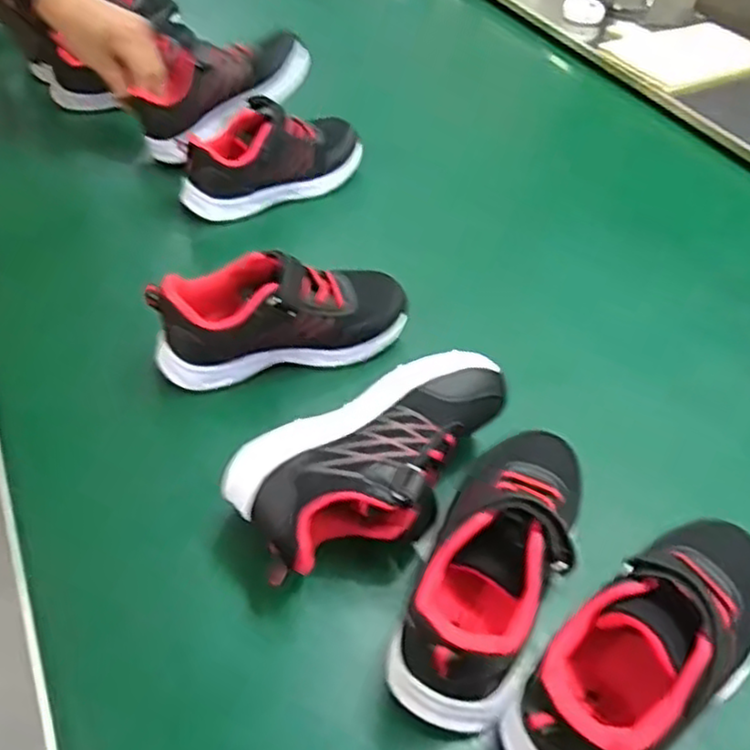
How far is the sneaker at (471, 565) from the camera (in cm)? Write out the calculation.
Opposite edges: (561, 437), (419, 720)
True size parallel to the image plane ≈ 18.0 cm
Apparent size = √((561 − 419)² + (720 − 437)²) = 317 px
Focal length ≈ 710 px
Distance = focal length × true size ÷ apparent size = 710 × 18.0 ÷ 317 = 40.3 cm
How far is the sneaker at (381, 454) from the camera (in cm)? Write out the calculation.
Opposite edges: (237, 513), (506, 380)
True size parallel to the image plane ≈ 18.6 cm
Apparent size = √((506 − 237)² + (513 − 380)²) = 300 px
Distance = focal length × true size ÷ apparent size = 710 × 18.6 ÷ 300 = 44.0 cm
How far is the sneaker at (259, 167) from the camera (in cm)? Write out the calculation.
Opposite edges: (179, 198), (362, 144)
True size parallel to the image plane ≈ 18.3 cm
Apparent size = √((362 − 179)² + (198 − 144)²) = 191 px
Distance = focal length × true size ÷ apparent size = 710 × 18.3 ÷ 191 = 68.0 cm
